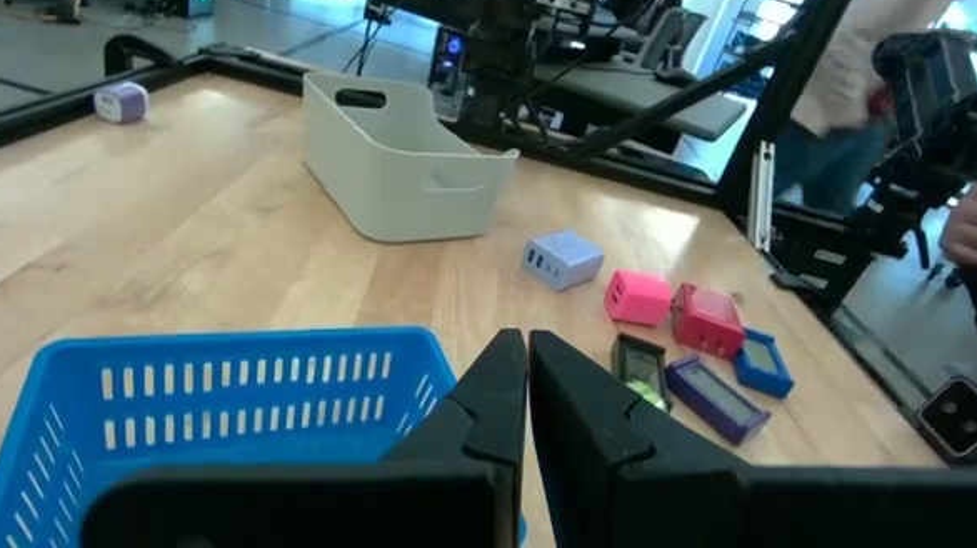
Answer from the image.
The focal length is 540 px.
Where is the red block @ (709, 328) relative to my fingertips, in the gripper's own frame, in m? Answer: Right: 0.169 m, down: 0.140 m, forward: 0.272 m.
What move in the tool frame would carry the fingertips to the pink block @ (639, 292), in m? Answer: Right: 0.116 m, down: 0.115 m, forward: 0.286 m.
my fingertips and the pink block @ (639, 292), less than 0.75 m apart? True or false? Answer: True.
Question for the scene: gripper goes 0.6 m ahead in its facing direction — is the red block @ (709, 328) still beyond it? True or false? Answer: False.
